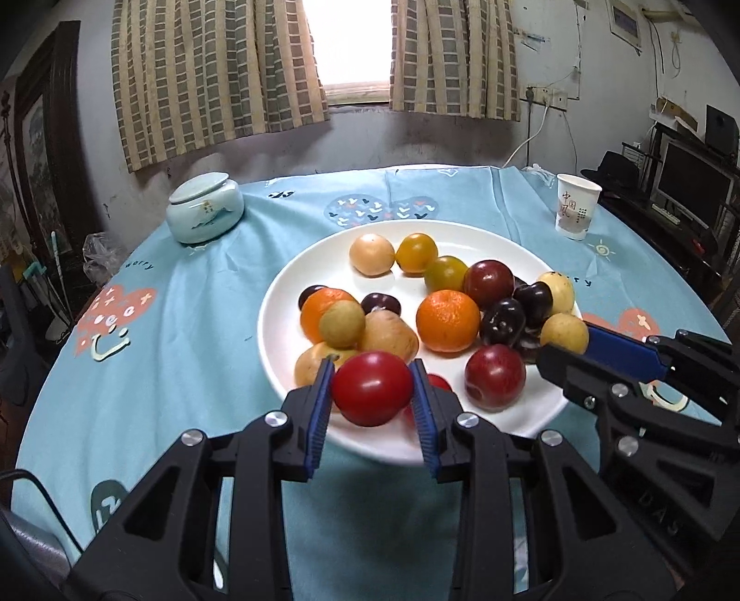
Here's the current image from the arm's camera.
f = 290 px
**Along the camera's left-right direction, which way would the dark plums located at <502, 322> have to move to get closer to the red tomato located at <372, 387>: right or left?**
left

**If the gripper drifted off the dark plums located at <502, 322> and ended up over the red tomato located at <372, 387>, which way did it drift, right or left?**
left

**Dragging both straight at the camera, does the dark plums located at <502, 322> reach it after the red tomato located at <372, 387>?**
yes

